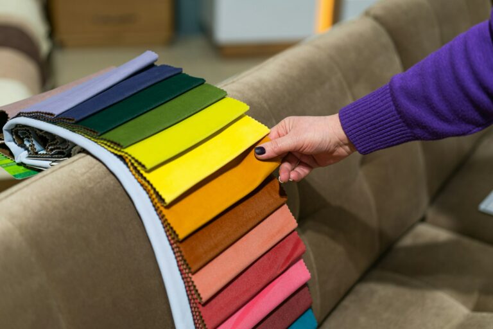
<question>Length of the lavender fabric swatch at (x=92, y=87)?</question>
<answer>0.21m</answer>
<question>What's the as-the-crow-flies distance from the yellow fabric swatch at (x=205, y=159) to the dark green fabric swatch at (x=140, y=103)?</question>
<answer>0.13m</answer>
